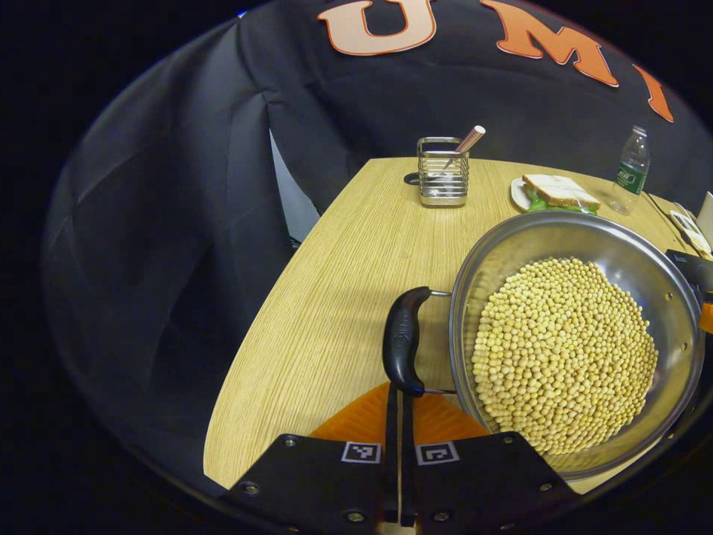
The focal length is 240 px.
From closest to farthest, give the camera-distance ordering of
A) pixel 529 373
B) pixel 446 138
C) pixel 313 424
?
1. pixel 529 373
2. pixel 313 424
3. pixel 446 138

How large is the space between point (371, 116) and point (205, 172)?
0.476 m

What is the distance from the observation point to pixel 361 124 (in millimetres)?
575

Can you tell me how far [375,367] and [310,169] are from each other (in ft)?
2.068

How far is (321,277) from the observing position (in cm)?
28.1

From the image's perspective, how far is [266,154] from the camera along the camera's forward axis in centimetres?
54.5

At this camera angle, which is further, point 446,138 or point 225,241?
point 225,241

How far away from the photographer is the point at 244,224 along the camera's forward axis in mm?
564

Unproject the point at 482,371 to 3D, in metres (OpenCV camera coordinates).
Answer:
(0.094, 0.093, 0.146)

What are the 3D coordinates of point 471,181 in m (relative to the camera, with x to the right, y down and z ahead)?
(0.216, -0.190, 0.386)

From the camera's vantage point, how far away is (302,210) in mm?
703

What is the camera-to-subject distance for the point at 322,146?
0.613m

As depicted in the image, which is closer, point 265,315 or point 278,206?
point 265,315

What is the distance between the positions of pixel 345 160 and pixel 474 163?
39.0 centimetres

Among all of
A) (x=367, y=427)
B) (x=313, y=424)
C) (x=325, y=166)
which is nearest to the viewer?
(x=367, y=427)

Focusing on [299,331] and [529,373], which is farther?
[299,331]

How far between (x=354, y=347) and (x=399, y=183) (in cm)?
35.9

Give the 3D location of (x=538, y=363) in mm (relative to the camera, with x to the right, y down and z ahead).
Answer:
(142, 89, 132)

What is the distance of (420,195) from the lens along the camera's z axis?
0.343 m

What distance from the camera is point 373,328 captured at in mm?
214

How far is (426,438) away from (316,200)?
2.323 feet

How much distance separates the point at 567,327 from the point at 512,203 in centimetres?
25.8

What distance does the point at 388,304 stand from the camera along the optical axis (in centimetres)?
23.1
